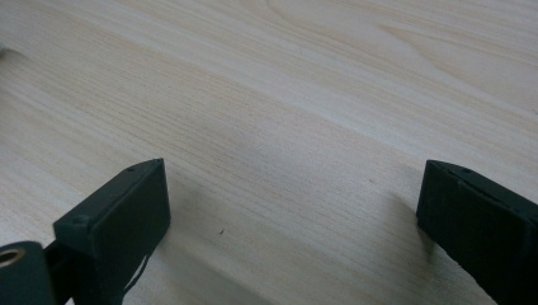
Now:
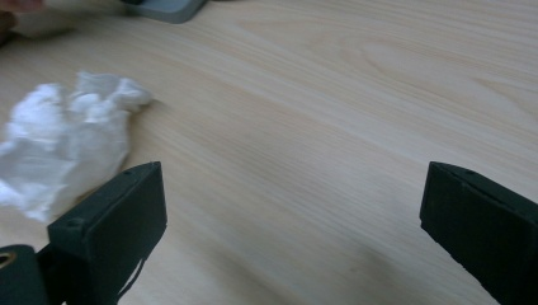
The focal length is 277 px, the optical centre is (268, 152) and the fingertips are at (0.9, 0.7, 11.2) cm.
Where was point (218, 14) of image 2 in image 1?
out of view
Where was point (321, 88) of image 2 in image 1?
[216, 36]
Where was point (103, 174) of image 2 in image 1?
out of view
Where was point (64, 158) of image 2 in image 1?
out of view
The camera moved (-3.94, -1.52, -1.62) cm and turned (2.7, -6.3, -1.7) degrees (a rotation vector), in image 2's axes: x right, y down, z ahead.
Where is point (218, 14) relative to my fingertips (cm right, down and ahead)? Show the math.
Match in image 1: out of view, so can't triangulate
Depth ≈ 21.2 cm
Right of the camera = (x - centre x) × depth / focal length = (218 - 268) × 21.2 / 277 = -3.8 cm
Down from the camera = (y - centre y) × depth / focal length = (14 - 152) × 21.2 / 277 = -10.6 cm
Offset = (right, down, depth) - fingertips = (-3.8, -10.6, 21.2) - (0.9, 0.7, 11.2) = (-4.7, -11.3, 10.0) cm
Between the fingers? no
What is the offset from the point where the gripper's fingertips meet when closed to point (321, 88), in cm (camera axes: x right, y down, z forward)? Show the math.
Match in image 1: (216, 36)
Lens distortion: small
With the camera's turn undone = (216, 36) rotated by (-2.7, 6.3, 1.7) degrees = (251, 52)
Shift in x = 251 - 321 = -70 px
Pixels from centre = 251 - 268 = -17 px
Depth = (focal length × move right - pixels from centre × move ahead) / shift = (277 × (-3.94) - (-17) × (-1.62)) / (-70) = (-1091.38 - 27.54) / (-70) = -1118.92 / (-70) = 16.0 cm
Right of the camera = (x - centre x) × depth / focal length = (321 - 268) × 16.0 / 277 = 3.1 cm
Down from the camera = (y - centre y) × depth / focal length = (88 - 152) × 16.0 / 277 = -3.7 cm
Offset = (right, down, depth) - fingertips = (3.1, -3.7, 16.0) - (0.9, 0.7, 11.2) = (2.2, -4.4, 4.8) cm
Between the fingers? no
